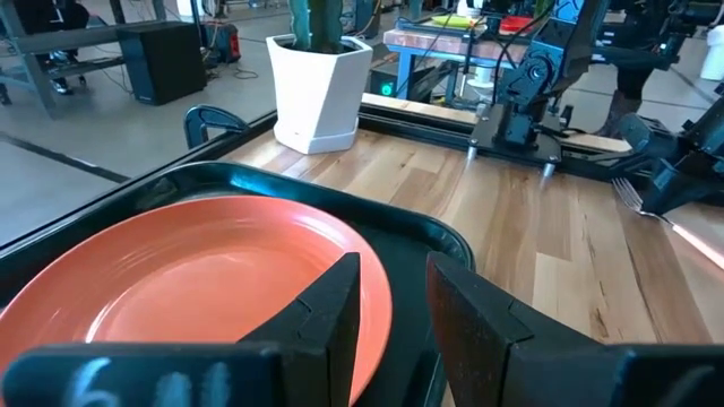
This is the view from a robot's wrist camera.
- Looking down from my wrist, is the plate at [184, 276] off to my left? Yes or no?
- yes
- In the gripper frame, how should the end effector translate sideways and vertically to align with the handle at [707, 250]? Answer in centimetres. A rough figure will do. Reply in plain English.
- To center the handle at [707, 250] on the tool axis, the gripper moves 35 cm to the right and 12 cm down.
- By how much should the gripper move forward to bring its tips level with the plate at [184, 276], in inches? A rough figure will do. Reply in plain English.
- Projected onto the approach axis, the distance from the fingertips to the plate at [184, 276] comes to 7 in.
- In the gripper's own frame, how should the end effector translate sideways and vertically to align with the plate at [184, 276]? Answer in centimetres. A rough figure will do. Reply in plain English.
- The in-plane displacement from the gripper axis to the plate at [184, 276] amounts to 16 cm to the left and 10 cm down.
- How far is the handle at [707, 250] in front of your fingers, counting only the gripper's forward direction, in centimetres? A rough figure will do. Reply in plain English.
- The gripper's remaining advance to be level with the handle at [707, 250] is 25 cm.
